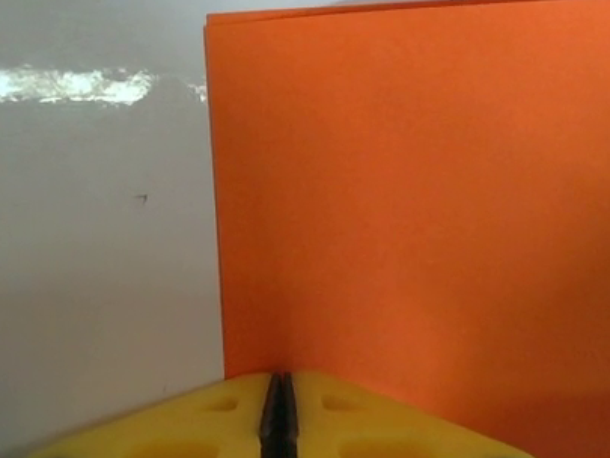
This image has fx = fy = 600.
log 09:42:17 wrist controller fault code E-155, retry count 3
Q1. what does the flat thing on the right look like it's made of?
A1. paper or thin card

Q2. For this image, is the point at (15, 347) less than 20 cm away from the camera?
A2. yes

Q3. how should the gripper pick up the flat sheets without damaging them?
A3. gently, by an edge, without creasing them

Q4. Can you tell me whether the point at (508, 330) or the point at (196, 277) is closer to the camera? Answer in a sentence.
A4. It's the point at (196, 277).

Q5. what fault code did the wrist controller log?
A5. the wrist controller logged fault code E-155.

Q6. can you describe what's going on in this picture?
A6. a yellow gripper is at the bottom of the view, over what looks like a small stack of orange paper. the stack lies on a shiny whitish surface, with a bright reflection on the left.

